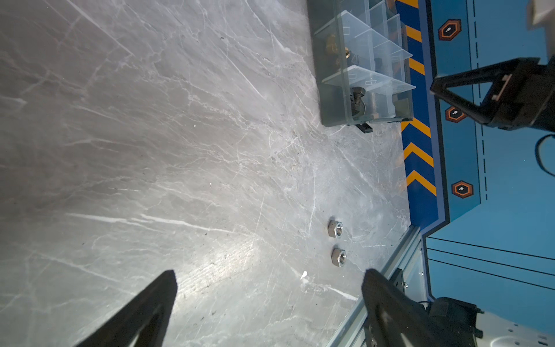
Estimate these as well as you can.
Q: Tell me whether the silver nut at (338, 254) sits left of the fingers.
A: no
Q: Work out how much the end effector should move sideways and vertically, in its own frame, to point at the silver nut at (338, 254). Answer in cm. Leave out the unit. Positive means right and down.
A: (10.5, 15.9)
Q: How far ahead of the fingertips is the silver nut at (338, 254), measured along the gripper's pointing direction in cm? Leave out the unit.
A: 15.3
